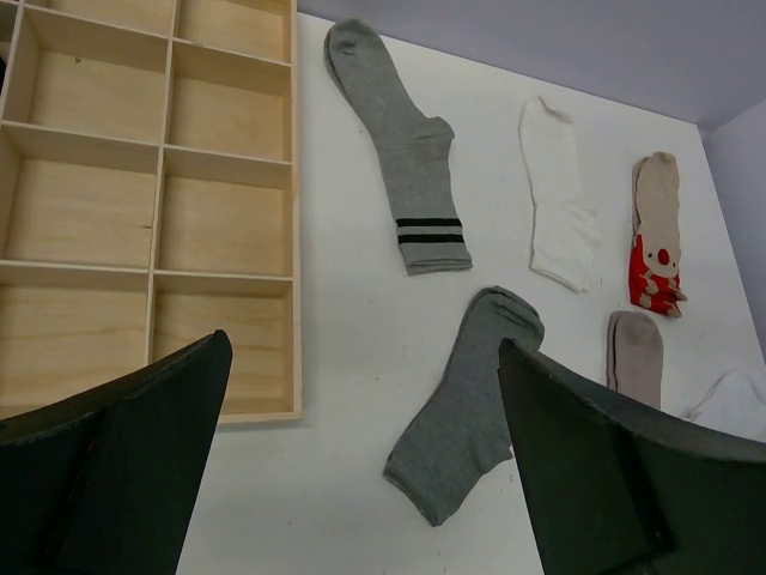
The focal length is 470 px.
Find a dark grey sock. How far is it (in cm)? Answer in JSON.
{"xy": [456, 440], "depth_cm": 45.4}
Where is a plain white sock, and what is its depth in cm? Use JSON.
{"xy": [567, 234], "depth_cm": 57.9}
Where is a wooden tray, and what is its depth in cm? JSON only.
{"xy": [150, 122], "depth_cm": 42.7}
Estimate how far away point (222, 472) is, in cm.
37.1
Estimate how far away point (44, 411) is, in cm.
8.6
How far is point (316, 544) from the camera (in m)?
0.383
